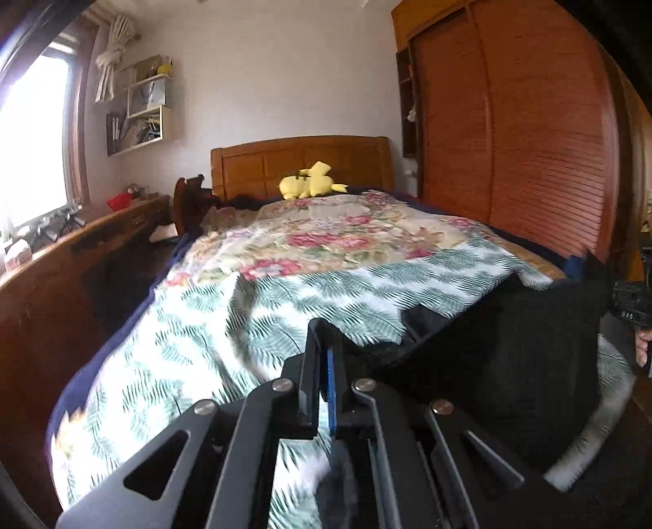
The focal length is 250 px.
What depth does the camera see the spot at <480, 274> at?

The camera's distance to the spot at <480, 274> comes out to 65.5 cm.

Is the camera more than 100 cm away from the spot at <120, 176>?

Yes

Distance of the spot at <343, 234> relative to the spot at <120, 176>?

The distance of the spot at <120, 176> from the spot at <343, 234> is about 191.5 cm.

In terms of depth, which comes first from the camera: the spot at <464, 125> or the spot at <297, 443>?

Checking the spot at <464, 125> against the spot at <297, 443>, the one with less depth is the spot at <297, 443>.

Distance from camera: which is greater, the spot at <432, 212> or the spot at <322, 448>?

Checking the spot at <432, 212> against the spot at <322, 448>, the farther from the camera turns out to be the spot at <432, 212>.

Guess how far the spot at <343, 234> is from the lens.

The camera sees the spot at <343, 234> at a depth of 112.7 cm.

